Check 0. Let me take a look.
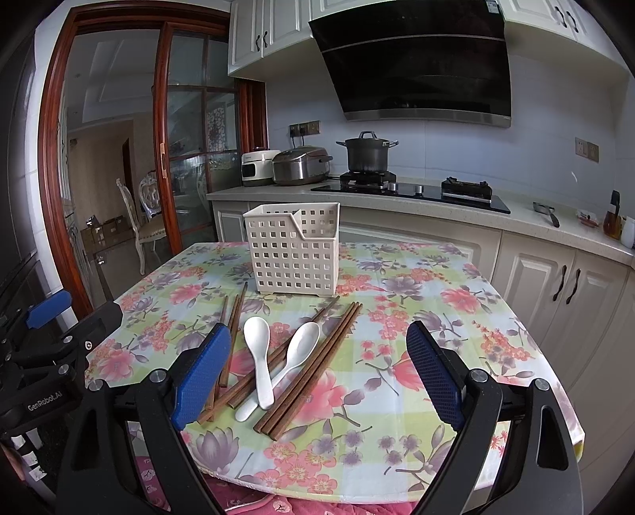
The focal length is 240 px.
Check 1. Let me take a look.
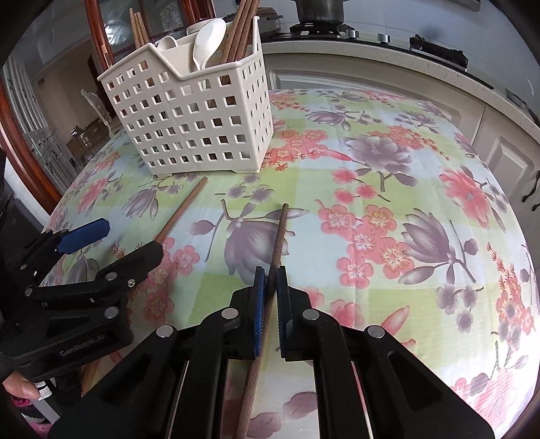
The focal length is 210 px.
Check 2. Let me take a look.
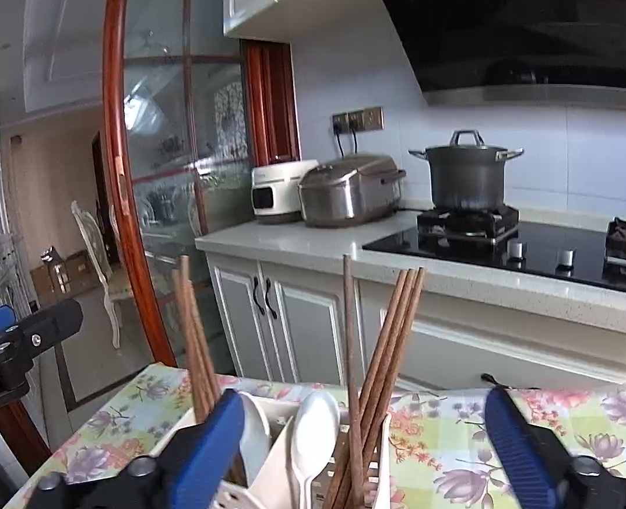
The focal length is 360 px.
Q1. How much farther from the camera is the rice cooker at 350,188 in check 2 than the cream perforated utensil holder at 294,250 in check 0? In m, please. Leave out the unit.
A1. 0.685

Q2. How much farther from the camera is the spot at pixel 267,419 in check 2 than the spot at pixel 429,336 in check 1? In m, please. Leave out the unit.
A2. 0.163

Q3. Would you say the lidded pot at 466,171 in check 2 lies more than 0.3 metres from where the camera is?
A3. Yes

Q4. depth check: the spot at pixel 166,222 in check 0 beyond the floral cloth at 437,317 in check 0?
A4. Yes

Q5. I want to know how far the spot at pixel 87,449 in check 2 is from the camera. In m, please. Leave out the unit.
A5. 0.397

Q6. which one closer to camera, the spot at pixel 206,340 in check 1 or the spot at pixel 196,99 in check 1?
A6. spot at pixel 206,340 in check 1

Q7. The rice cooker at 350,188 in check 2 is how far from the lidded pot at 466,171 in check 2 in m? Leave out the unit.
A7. 0.391

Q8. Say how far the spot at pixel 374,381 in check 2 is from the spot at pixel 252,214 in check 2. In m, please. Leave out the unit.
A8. 1.588

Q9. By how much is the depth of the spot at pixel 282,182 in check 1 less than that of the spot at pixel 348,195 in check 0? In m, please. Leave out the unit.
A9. 0.703

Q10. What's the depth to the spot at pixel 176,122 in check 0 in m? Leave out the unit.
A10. 1.203

